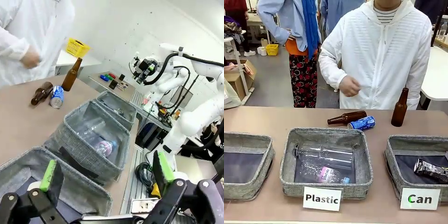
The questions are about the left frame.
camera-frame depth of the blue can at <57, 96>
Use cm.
Depth: 69 cm.
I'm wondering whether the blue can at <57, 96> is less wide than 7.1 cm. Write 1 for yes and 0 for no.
1
